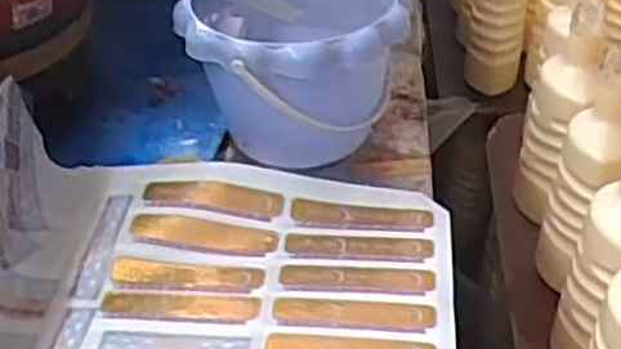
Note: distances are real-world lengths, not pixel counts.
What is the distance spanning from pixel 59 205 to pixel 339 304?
0.198 metres

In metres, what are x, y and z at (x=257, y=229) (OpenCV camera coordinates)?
(-0.034, 0.035, 0.541)

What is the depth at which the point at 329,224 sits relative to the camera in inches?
21.49

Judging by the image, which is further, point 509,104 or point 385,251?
point 509,104

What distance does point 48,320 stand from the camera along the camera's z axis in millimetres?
488

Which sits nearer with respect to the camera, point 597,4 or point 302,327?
point 302,327

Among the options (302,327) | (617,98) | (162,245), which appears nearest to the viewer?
(302,327)

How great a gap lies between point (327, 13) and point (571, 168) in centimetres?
31.6

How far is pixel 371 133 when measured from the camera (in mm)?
623

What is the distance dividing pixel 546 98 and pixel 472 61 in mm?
310

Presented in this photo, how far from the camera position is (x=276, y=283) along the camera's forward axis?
0.505m

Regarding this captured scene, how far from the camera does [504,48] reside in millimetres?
1197

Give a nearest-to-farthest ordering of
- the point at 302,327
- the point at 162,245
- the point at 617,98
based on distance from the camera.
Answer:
the point at 302,327 < the point at 162,245 < the point at 617,98

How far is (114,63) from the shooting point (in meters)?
0.683

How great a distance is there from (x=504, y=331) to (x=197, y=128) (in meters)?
0.578

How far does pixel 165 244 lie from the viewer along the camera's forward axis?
52.7cm

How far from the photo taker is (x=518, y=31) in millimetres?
1207

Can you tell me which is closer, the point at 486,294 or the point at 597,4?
the point at 597,4

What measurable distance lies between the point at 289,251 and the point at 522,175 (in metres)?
0.505

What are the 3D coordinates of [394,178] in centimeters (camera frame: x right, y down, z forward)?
(5.9, 0.3, 58.7)

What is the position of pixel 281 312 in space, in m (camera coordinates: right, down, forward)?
(-0.017, 0.079, 0.487)

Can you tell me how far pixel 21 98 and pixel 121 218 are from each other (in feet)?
0.324

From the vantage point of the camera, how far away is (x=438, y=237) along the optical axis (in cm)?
53.1
